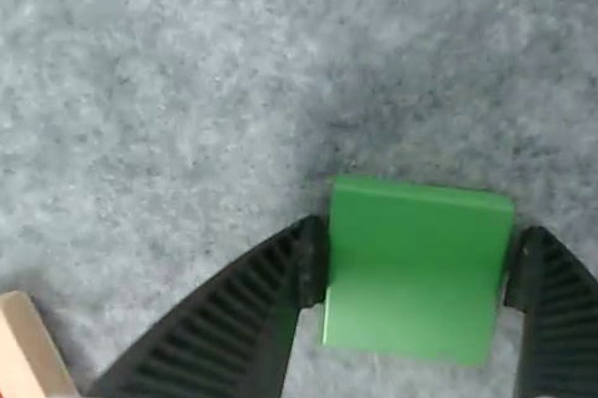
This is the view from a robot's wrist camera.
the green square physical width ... 0.034 metres
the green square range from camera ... 0.112 metres
